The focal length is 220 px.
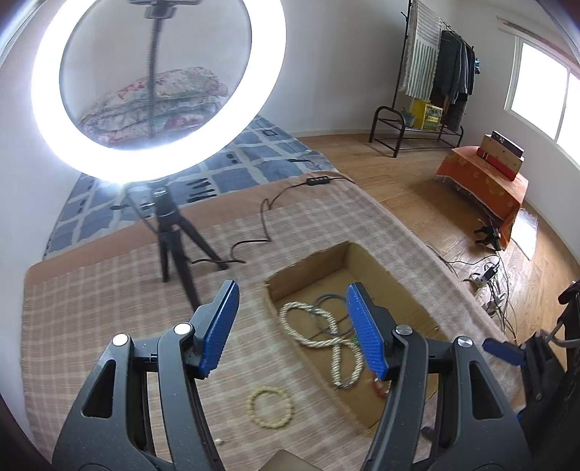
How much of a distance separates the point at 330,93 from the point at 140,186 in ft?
5.373

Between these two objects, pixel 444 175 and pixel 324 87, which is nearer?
pixel 444 175

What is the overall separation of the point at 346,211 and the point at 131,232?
0.504 meters

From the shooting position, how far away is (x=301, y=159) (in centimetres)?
74.5

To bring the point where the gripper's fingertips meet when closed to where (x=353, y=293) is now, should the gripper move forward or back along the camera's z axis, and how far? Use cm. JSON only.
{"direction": "back", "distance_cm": 2.9}

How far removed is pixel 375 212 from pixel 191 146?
44.1cm

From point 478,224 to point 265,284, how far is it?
4.951 feet

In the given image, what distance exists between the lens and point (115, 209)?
0.487m

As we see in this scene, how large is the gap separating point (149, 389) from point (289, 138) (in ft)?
3.139

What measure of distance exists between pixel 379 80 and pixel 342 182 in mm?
1807

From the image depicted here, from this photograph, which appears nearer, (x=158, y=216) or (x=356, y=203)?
(x=158, y=216)

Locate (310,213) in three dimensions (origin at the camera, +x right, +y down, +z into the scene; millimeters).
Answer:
(42, -36, 499)

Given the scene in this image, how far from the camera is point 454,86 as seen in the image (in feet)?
4.350

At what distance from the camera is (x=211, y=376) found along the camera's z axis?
238 mm

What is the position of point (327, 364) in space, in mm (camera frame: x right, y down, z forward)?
(50, 183, 260)

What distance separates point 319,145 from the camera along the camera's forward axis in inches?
66.14

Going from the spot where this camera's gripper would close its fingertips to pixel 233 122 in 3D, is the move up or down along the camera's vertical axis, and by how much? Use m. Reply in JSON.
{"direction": "up", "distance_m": 0.141}

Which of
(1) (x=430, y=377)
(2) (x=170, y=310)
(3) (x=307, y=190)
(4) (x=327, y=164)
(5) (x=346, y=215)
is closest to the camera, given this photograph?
(1) (x=430, y=377)

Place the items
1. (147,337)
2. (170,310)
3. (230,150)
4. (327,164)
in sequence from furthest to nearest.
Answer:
1. (230,150)
2. (327,164)
3. (170,310)
4. (147,337)

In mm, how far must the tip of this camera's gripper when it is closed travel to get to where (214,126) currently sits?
166

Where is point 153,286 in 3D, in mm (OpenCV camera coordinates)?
(-244, 100, 332)

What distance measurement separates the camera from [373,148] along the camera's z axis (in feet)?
5.791

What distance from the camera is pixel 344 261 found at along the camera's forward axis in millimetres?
374

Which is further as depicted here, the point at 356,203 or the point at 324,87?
the point at 324,87

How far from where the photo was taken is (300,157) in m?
0.753

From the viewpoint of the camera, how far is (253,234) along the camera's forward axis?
441 mm

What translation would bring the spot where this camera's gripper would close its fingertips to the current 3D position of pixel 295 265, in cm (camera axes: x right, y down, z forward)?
(0.6, 1.5, 18.1)
